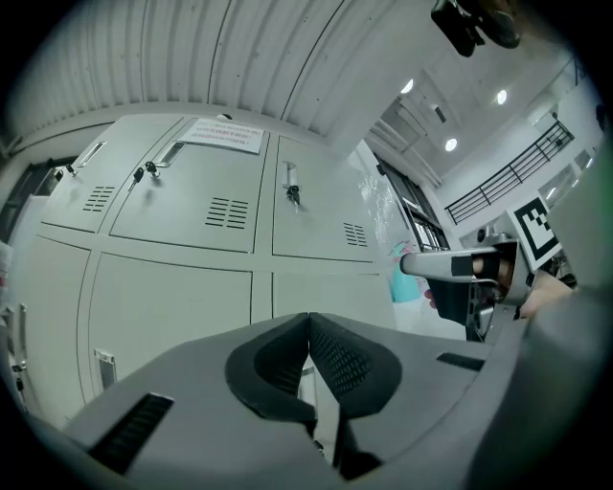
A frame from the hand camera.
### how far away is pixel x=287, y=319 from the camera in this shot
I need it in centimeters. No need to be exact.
10 cm

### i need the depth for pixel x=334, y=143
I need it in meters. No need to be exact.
1.26 m

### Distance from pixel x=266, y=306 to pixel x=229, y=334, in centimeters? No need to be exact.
15 cm

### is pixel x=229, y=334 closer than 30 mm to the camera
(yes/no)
no

